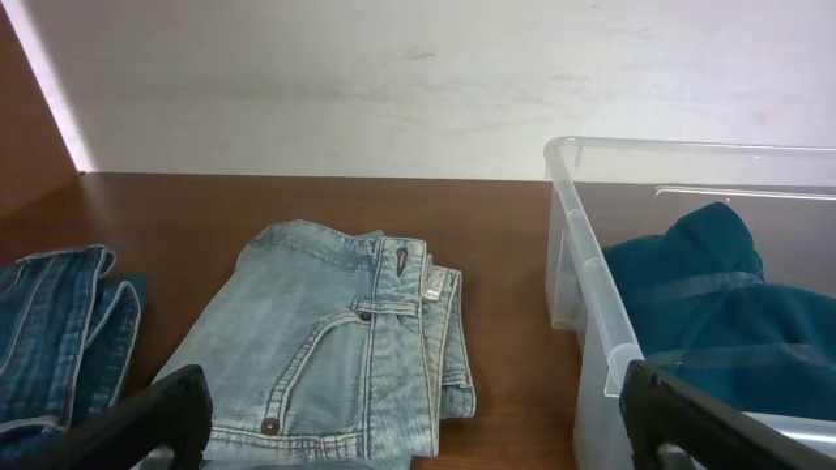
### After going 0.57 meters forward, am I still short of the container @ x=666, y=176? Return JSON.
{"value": false}

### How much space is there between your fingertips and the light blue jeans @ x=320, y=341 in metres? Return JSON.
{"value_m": 0.217}

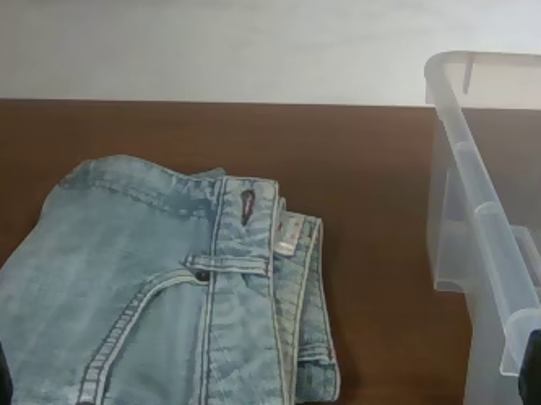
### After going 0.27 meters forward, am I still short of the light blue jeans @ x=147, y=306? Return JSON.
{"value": false}

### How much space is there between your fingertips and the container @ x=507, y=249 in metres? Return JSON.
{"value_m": 0.117}

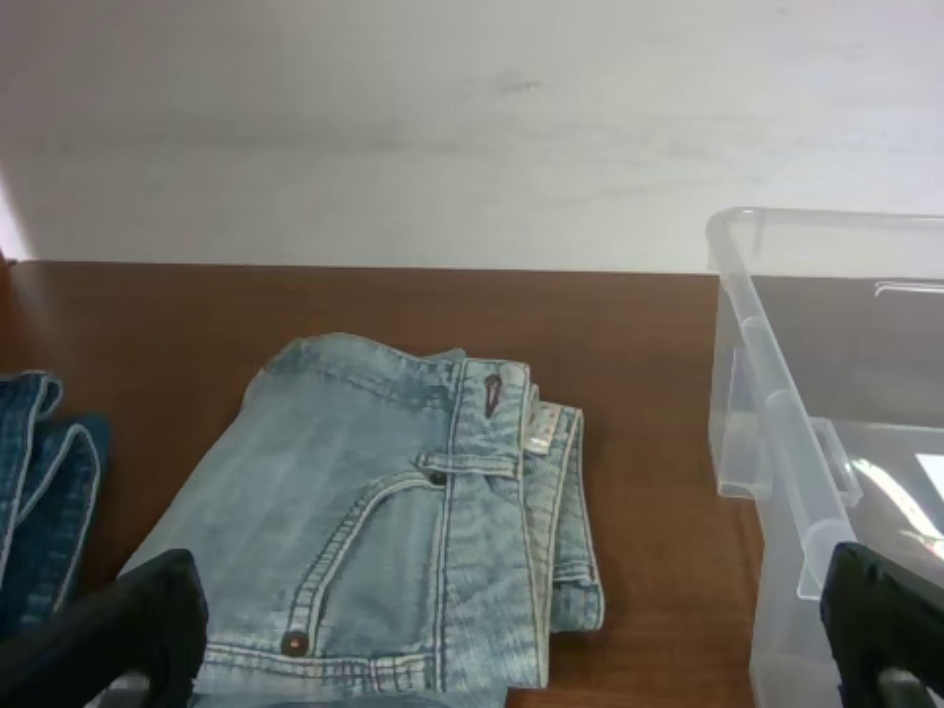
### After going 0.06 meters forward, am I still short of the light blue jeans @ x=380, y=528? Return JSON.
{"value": true}

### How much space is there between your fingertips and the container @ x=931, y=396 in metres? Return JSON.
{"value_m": 0.383}

